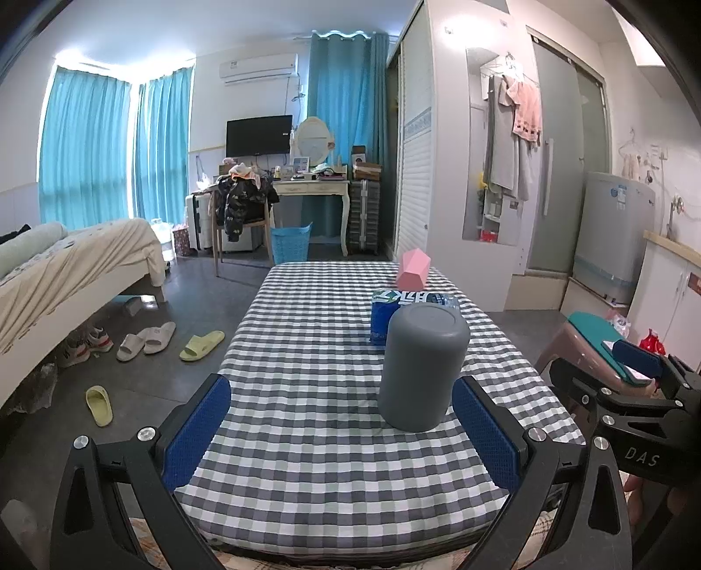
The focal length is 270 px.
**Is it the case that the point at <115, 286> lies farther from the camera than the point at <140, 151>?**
Nope

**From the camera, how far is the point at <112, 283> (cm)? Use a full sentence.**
The point at <112, 283> is at a depth of 101.6 centimetres.

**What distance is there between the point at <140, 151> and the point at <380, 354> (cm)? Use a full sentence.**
The direct distance between the point at <140, 151> and the point at <380, 354> works out to 392.2 centimetres.

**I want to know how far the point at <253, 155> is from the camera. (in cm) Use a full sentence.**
The point at <253, 155> sits 245.9 centimetres from the camera.

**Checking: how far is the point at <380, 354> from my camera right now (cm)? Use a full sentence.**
The photo places the point at <380, 354> at a depth of 32.5 centimetres.

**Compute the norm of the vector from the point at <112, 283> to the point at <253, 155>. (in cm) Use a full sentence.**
A straight line from the point at <112, 283> to the point at <253, 155> would be 205.0 centimetres long.

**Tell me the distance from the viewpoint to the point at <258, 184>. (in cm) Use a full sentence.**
From the viewpoint of this photo, the point at <258, 184> is 166.9 centimetres away.

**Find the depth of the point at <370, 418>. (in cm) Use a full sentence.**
By my estimate, the point at <370, 418> is 23.2 centimetres from the camera.

